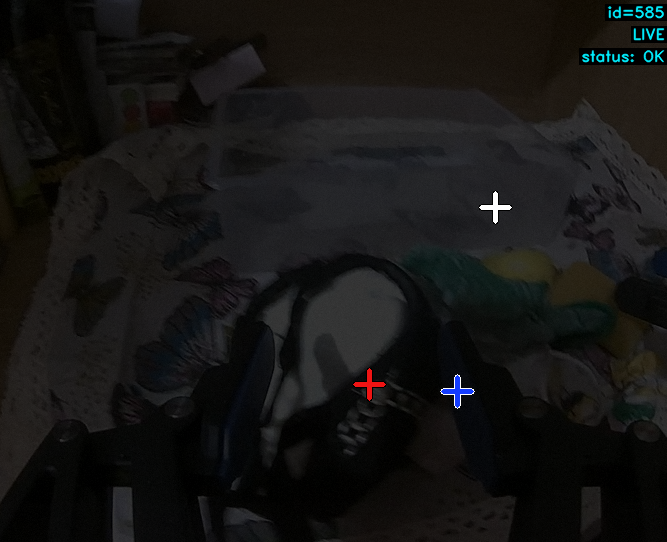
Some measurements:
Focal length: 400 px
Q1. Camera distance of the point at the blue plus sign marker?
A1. 9.4 cm

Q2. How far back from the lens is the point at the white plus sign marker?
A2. 26.3 cm

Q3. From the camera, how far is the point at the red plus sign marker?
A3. 12.1 cm

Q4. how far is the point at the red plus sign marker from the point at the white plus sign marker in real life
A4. 19.2 cm

